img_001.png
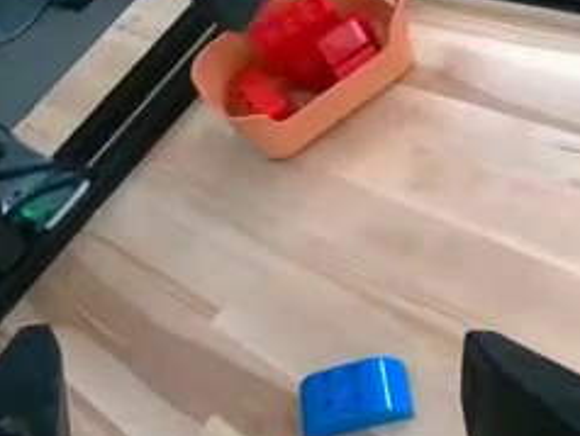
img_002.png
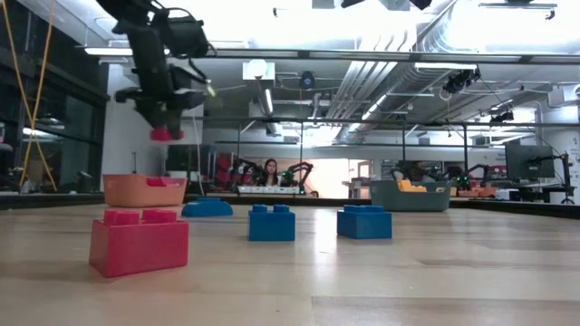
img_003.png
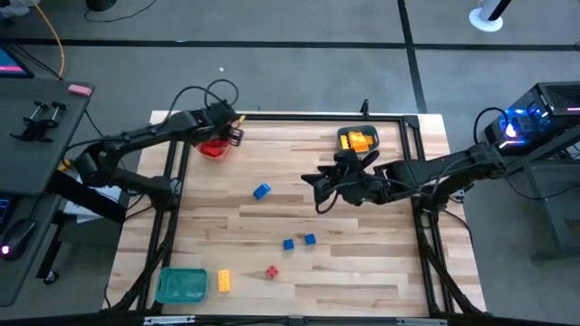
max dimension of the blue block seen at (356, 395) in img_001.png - 0.06 m
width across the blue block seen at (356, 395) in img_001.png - 0.04 m
